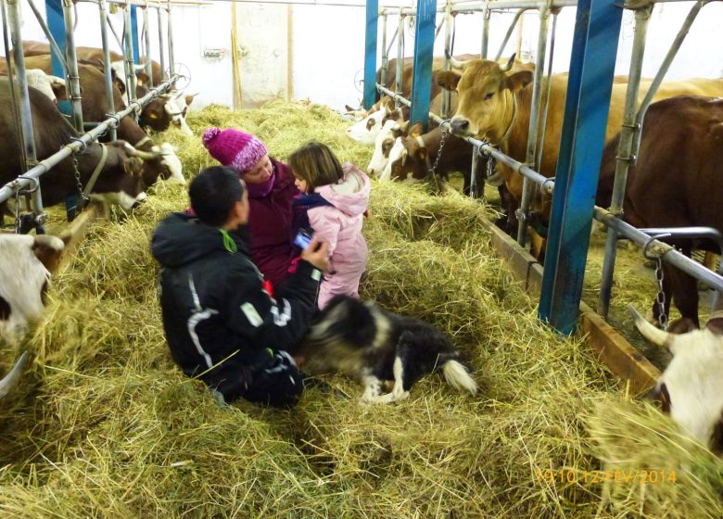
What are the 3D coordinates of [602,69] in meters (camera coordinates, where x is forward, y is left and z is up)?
(3.05, -1.15, 0.90)

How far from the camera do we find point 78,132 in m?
5.69

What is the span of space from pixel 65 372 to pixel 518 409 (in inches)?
79.1

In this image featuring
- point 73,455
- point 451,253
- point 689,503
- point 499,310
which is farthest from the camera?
point 451,253

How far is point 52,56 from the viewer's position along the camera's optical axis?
688 centimetres

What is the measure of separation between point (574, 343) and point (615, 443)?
3.51 feet

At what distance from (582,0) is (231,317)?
2.26 m

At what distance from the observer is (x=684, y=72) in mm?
9312

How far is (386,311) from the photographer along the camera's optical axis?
3494mm

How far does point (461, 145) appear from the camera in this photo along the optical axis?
6812 millimetres

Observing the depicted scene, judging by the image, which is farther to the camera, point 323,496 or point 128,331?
point 128,331

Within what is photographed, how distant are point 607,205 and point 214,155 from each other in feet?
9.31

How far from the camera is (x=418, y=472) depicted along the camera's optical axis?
247cm

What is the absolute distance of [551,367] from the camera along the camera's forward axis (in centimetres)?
312

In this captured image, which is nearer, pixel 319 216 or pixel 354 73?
pixel 319 216

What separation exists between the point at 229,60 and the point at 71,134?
10.6 m

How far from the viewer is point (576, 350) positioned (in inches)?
128

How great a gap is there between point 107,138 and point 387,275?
5.20 meters

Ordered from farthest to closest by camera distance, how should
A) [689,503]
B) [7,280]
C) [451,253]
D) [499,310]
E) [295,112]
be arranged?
1. [295,112]
2. [451,253]
3. [499,310]
4. [7,280]
5. [689,503]

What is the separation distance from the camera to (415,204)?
538 cm

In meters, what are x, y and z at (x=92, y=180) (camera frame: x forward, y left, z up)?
(5.58, 2.33, 0.69)

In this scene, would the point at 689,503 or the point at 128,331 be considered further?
the point at 128,331

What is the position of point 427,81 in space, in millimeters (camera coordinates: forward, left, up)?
(7371, -759, 2044)
